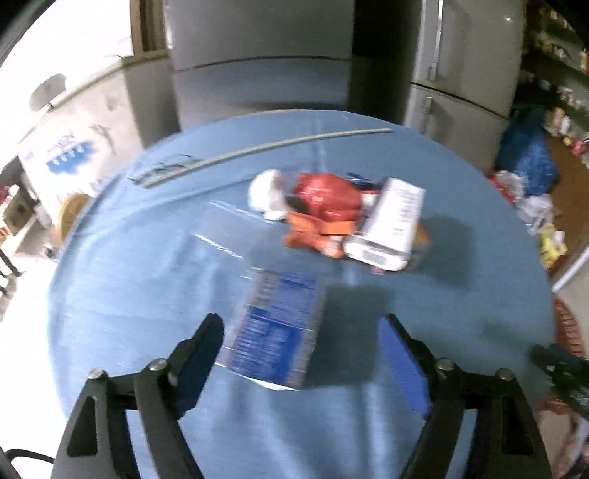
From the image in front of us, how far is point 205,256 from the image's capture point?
0.267 metres

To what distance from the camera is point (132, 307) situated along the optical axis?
217 millimetres

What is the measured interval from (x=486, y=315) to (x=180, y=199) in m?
0.460

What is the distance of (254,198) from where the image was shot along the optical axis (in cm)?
29.1

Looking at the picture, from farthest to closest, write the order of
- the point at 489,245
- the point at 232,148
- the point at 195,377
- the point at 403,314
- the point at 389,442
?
the point at 232,148
the point at 489,245
the point at 403,314
the point at 389,442
the point at 195,377

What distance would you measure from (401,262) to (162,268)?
0.259 meters

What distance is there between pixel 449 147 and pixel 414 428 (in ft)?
3.308

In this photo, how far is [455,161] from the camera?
46.8 centimetres

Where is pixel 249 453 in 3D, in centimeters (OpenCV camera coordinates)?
(-3.7, 16.8, 12.8)

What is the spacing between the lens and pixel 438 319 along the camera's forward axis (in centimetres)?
20.5

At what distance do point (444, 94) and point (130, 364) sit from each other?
3.539ft

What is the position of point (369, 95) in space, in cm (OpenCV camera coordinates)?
(45.1, -88.9, 120.6)

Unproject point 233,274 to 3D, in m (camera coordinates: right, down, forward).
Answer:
(-0.066, 0.038, 0.248)

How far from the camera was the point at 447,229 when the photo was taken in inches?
11.77

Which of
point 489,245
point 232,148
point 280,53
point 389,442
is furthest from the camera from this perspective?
point 280,53

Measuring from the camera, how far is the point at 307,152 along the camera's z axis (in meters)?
0.443

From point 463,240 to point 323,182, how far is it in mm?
222

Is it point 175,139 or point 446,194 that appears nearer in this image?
point 446,194

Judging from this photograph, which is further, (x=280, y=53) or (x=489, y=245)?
(x=280, y=53)

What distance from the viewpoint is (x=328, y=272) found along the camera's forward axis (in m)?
0.250

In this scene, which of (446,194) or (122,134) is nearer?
(446,194)

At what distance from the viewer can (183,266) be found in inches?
10.11

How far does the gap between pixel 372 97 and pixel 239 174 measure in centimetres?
122.0
